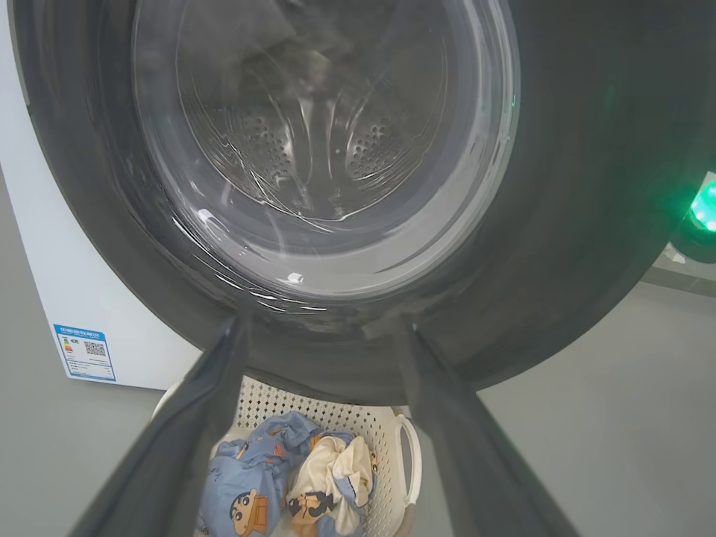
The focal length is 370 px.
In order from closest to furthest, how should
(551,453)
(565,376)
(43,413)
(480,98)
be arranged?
(480,98), (43,413), (551,453), (565,376)

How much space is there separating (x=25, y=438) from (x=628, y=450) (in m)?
0.99

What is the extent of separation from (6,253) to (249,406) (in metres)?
0.62

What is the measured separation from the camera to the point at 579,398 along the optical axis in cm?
80.0

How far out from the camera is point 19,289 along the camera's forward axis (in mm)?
614

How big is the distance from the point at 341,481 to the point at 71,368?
0.40 meters

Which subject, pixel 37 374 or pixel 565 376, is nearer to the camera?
pixel 37 374

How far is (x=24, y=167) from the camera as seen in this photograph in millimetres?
329

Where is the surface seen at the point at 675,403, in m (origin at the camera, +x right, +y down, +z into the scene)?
(0.726, 0.310, 0.868)

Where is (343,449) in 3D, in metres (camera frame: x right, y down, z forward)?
(-0.018, 0.226, 0.461)

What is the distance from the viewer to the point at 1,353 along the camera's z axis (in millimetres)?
513

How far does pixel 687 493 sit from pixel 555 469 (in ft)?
0.89

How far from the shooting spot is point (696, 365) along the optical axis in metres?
1.02

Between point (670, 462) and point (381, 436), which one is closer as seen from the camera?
point (381, 436)

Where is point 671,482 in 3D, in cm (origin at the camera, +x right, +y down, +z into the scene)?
(56.9, 38.8, 68.2)

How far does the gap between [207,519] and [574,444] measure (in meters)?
0.64

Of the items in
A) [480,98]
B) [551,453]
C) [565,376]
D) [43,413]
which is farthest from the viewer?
[565,376]

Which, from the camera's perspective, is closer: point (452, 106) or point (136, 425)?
point (452, 106)

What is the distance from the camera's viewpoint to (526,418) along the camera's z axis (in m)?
0.72

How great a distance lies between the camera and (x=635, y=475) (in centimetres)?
67.5

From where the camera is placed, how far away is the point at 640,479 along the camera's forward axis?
66.8cm

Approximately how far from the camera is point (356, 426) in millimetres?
540

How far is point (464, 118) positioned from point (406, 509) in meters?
0.40
